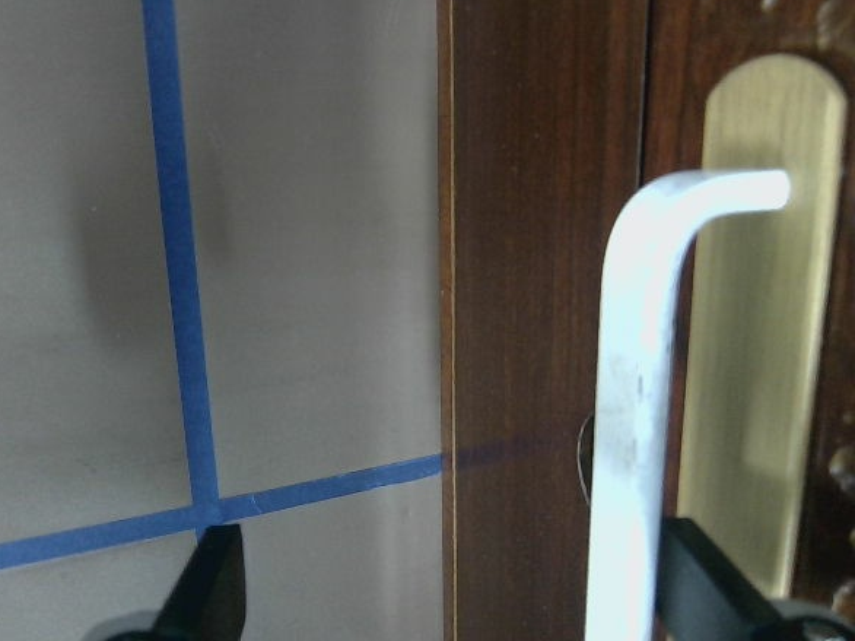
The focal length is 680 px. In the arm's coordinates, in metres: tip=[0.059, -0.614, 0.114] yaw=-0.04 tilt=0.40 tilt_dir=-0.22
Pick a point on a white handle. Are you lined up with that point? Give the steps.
White handle: pixel (658, 224)
Spot straight below the gripper: (311, 389)
Offset right in the picture ≈ 0.023 m
Offset up in the picture ≈ 0.075 m
Picture right, in the arm's axes = (cos(yaw), sin(yaw)) = (cos(-0.04), sin(-0.04)) = (0.999, -0.040)
Picture up, in the arm's axes = (-sin(yaw), cos(yaw)) = (0.040, 0.999)
Move = offset right × picture right + offset up × picture up = 0.023 × (0.999, -0.040) + 0.075 × (0.040, 0.999) = (0.026, 0.074) m
New position = tip + move = (0.059, -0.614) + (0.026, 0.074) = (0.085, -0.540) m
Distance to move = √(0.026² + 0.074²) = 0.078 m
Lined up (within 0.02 m)? 0.078 ≥ 0.02, so no
